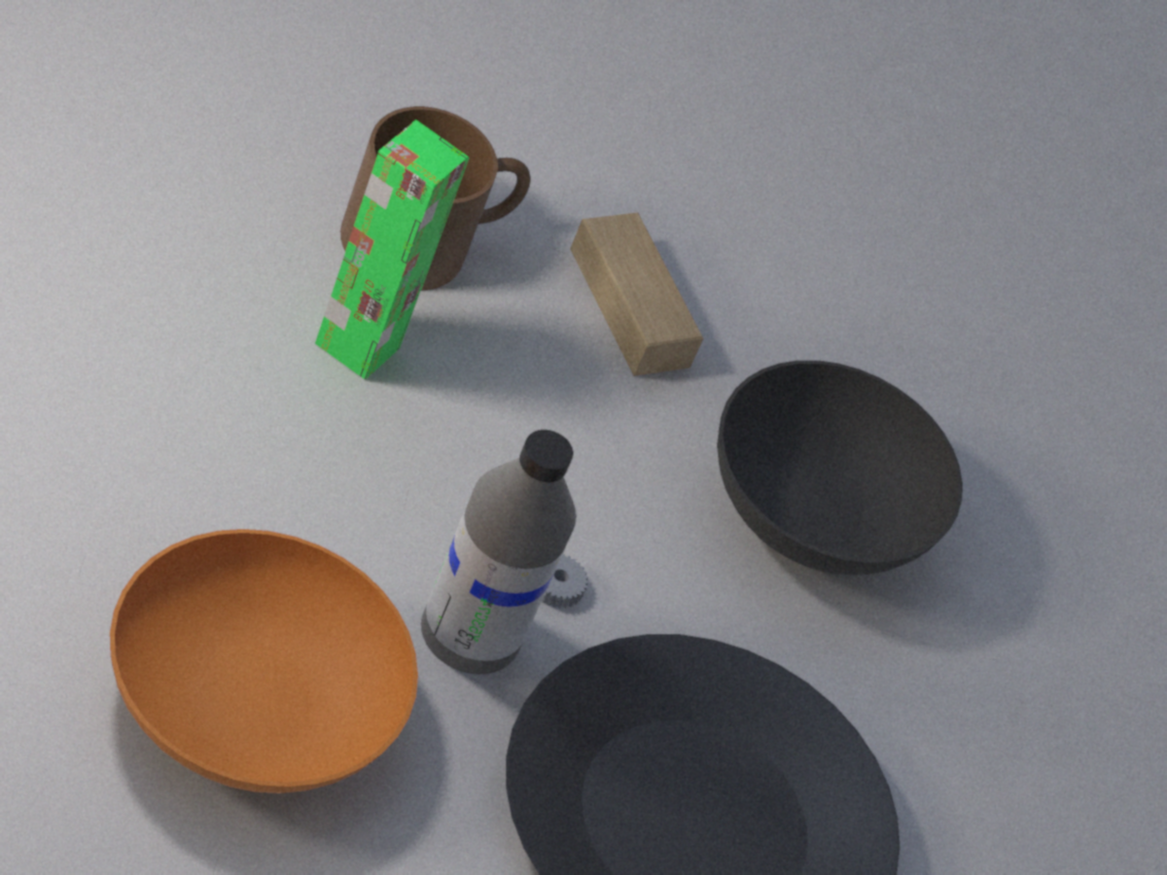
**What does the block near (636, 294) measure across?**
~0.05 meters

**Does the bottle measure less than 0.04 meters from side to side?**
No

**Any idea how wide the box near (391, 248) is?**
~0.05 meters

